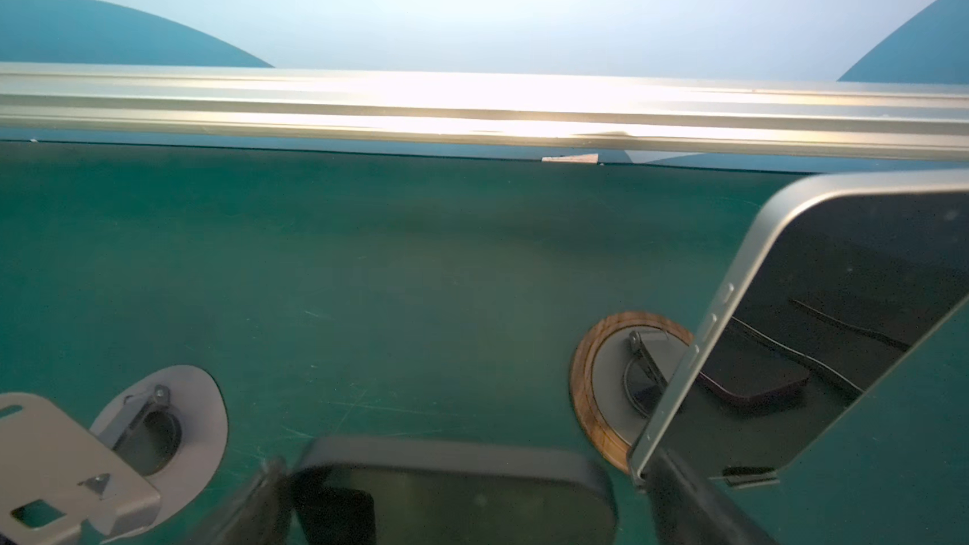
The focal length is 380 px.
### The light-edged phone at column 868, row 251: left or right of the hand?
right

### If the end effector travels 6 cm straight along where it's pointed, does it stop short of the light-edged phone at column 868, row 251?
no

